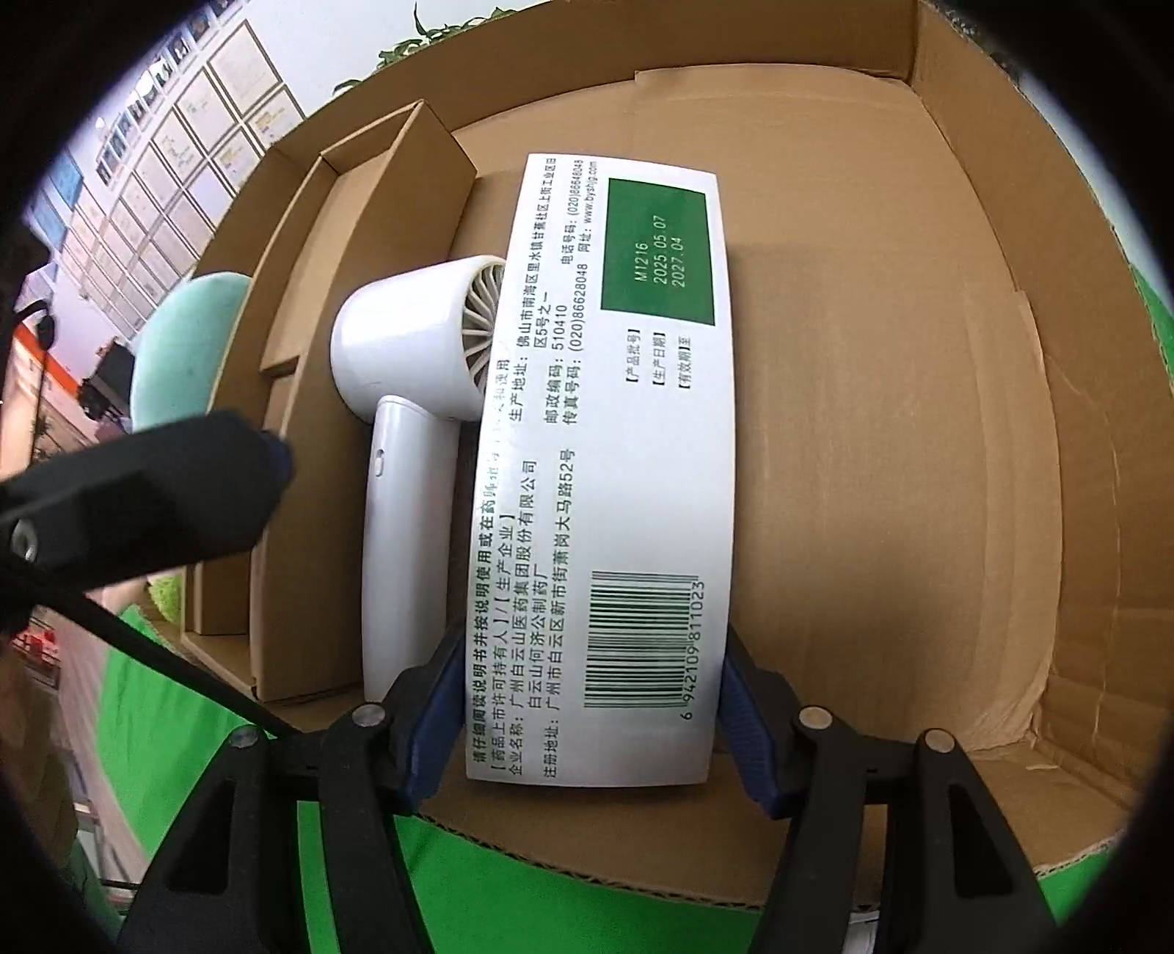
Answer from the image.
Is the breadth of the medicine box smaller than 3 centimetres? (Y/N)
N
need distance the hair dryer at x=412, y=412 to the cardboard tray at x=954, y=368
17.3 centimetres
From the camera, how far is the hair dryer?
12.5 centimetres
